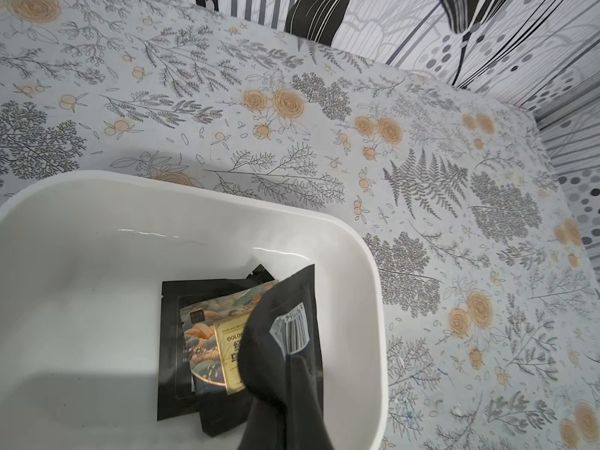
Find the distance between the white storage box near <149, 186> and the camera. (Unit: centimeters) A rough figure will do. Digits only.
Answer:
15
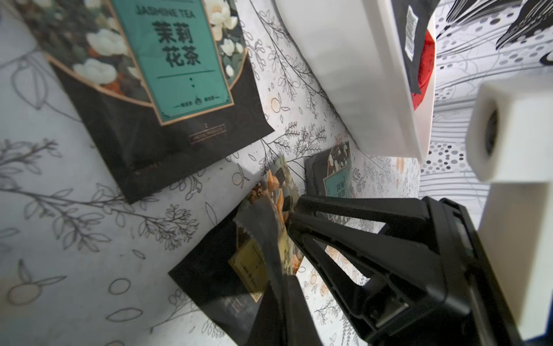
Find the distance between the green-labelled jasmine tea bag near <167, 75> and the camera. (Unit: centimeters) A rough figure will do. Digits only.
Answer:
8
